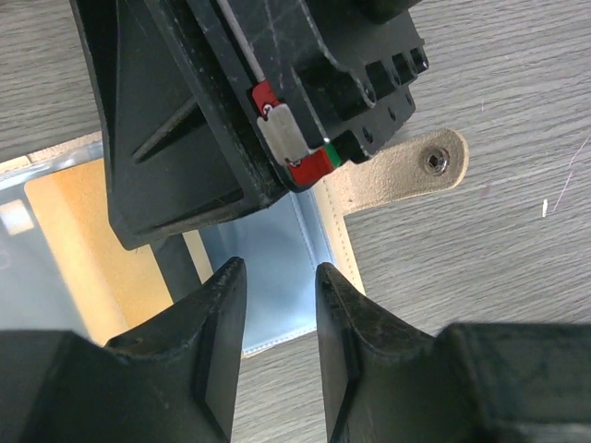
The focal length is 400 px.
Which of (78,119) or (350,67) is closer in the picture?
(350,67)

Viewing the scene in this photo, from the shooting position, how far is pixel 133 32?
91 mm

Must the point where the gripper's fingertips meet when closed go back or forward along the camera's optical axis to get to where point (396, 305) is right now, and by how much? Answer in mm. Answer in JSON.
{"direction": "forward", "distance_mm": 34}

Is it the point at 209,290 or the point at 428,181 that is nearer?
the point at 209,290

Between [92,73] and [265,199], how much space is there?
0.192ft

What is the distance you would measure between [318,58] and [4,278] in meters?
0.14

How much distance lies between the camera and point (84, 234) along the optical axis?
0.14 m

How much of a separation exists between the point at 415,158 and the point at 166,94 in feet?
0.30

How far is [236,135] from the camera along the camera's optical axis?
2.93 inches

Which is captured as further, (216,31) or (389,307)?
(389,307)

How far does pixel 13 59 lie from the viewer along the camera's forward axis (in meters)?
0.13

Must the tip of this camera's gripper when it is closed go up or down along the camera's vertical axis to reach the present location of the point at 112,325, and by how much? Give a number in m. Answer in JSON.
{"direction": "down", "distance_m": 0.020}

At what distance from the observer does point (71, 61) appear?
0.14 metres

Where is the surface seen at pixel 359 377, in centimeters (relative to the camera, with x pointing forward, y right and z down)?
(6.1, 1.0, 2.4)

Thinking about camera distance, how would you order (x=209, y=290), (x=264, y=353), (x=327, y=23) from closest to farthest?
1. (x=327, y=23)
2. (x=209, y=290)
3. (x=264, y=353)

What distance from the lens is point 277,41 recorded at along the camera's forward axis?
0.06 metres

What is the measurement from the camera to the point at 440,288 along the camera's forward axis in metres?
0.19

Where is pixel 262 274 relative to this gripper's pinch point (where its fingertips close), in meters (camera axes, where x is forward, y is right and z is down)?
(0.014, -0.007, 0.003)

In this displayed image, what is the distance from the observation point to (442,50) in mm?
168

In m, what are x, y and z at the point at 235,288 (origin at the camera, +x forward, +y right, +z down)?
(0.122, -0.018, 0.021)

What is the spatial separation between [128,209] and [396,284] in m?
0.12

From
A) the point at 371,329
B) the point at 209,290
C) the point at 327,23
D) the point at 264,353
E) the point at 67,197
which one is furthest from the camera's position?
the point at 264,353

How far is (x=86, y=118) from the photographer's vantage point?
0.14 m

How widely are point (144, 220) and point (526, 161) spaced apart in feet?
0.56

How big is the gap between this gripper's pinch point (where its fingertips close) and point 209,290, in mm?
42

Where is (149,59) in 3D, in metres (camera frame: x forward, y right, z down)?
(0.092, -0.034, -0.038)

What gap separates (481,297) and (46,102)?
0.661 ft
